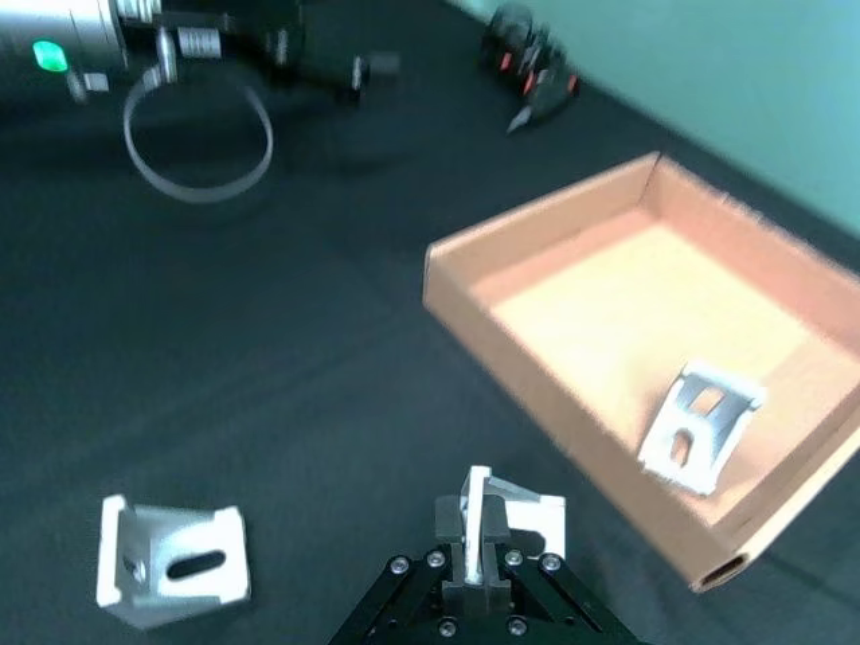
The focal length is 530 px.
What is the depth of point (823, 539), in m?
0.241
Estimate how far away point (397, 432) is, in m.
0.258
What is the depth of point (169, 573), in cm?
20.3
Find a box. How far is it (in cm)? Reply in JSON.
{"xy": [586, 292], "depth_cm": 33.3}
